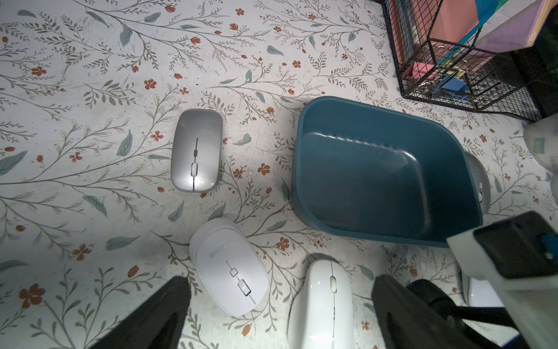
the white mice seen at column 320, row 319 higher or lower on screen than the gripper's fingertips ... lower
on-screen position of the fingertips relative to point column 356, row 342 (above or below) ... above
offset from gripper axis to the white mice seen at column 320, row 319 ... 1.7 in right / 4.9 in down
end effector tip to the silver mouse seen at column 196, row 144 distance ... 7.6 in
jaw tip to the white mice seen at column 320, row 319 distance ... 5.6 in
